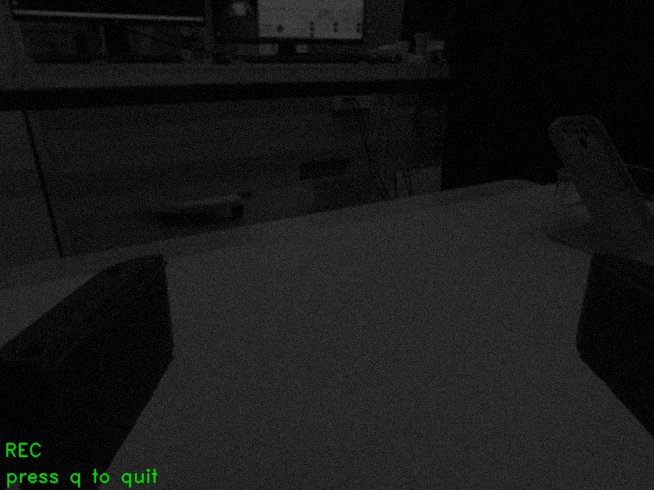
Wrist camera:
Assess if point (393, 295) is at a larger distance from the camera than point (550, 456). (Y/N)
Y

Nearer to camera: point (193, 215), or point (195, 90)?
point (195, 90)

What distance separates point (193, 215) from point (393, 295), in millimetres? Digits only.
1932

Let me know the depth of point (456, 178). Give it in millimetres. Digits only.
1644

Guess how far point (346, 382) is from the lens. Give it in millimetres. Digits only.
265

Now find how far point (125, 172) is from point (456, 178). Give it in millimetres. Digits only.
1131

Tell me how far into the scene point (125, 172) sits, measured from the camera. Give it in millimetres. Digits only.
1327

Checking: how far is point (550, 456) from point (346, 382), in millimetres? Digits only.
112

